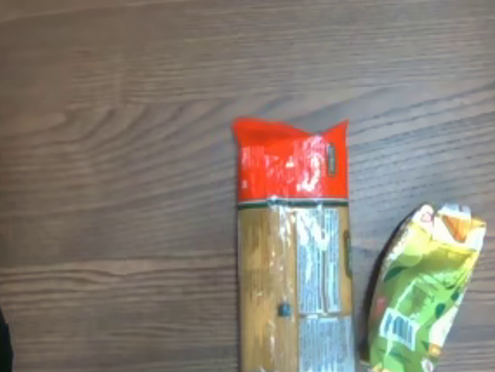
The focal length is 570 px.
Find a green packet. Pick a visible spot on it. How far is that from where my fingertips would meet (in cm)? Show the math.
Where the fingertips would meet: pixel (290, 337), depth ~ 9.5 cm
Green packet: pixel (429, 259), depth ~ 40.3 cm
Ahead = object depth - fingertip depth = 40.3 - 9.5 = 30.8 cm
Right of the fingertips ~ 9.7 cm
Down from the fingertips ~ 5.4 cm
Straight-line distance = sqrt(ahead**2 + right**2 + down**2) = sqrt(30.8**2 + 9.7**2 + 5.4**2) = 32.7 cm
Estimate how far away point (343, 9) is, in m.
0.48
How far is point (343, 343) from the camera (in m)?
0.40
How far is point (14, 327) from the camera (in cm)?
43.6
